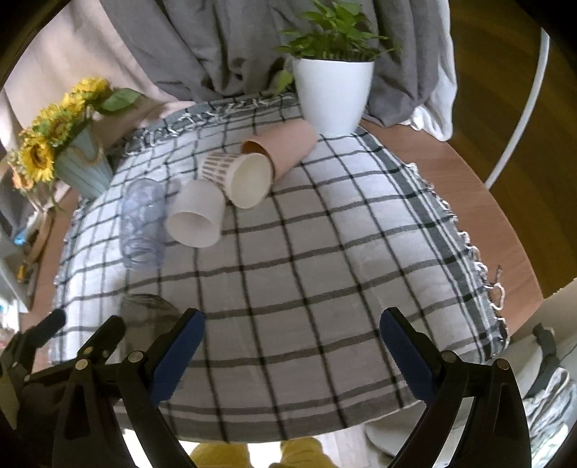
the depth at the spot at (343, 355)?
0.192m

Which of these two is further from the camera: the spot at (261, 238), the spot at (170, 151)?
the spot at (170, 151)

Please report the distance between the lens and the spot at (440, 295).
0.209m

